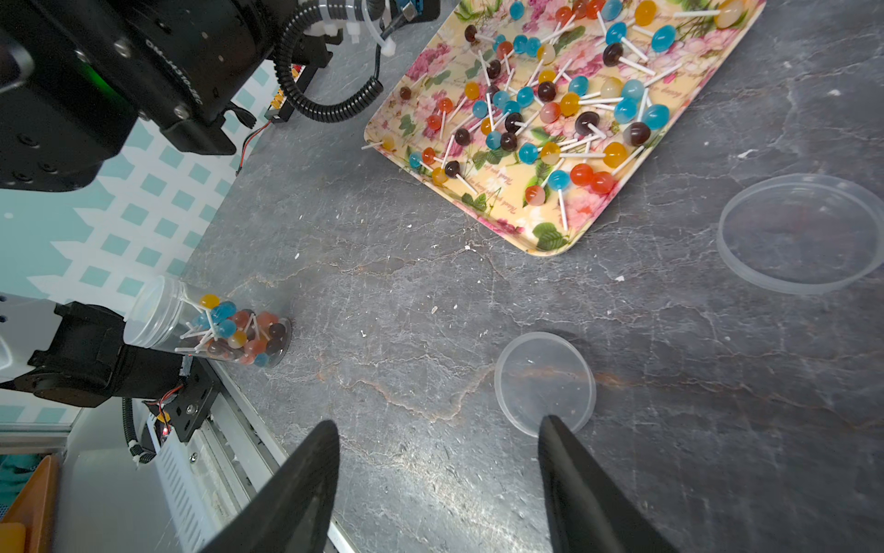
The correct sideways move for the gripper to avoid the candies is to the left.
For the candies at column 550, row 96 to end up where the tray at column 539, row 247 is, the camera-frame move is 2.0 centimetres left, 11.7 centimetres down and 3.5 centimetres back.
Horizontal direction the small lid must be moved in the image to align with the gripper: left.
For the tray at column 539, row 247 versus the small lid in the camera frame, the vertical direction is up.
